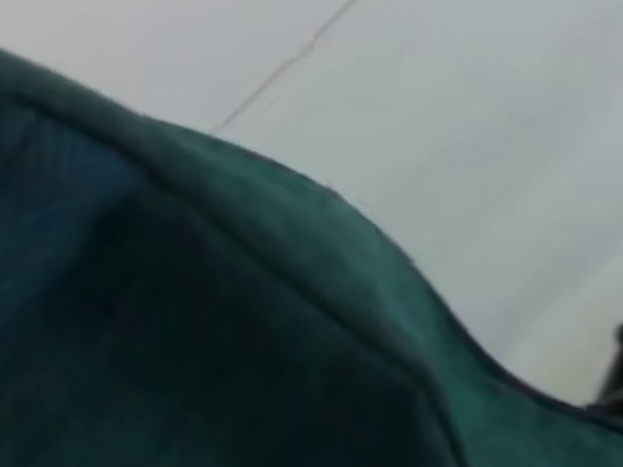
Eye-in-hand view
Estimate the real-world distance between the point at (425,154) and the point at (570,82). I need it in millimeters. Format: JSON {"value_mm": 142}
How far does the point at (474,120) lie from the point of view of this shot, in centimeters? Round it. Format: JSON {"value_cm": 87}
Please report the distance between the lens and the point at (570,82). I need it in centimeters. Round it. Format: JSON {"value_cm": 92}
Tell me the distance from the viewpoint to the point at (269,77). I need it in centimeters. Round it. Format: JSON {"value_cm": 68}
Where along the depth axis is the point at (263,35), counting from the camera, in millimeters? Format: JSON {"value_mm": 652}
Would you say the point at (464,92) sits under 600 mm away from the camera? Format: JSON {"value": false}
